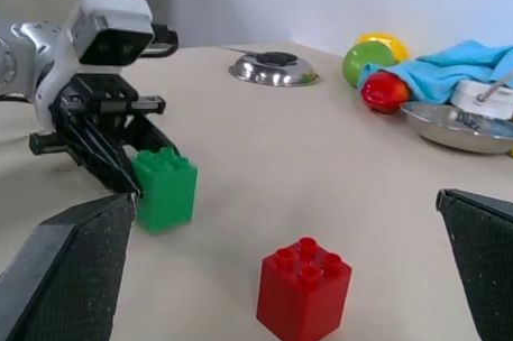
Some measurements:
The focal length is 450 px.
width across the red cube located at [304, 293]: 5 cm
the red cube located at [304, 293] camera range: 21 cm
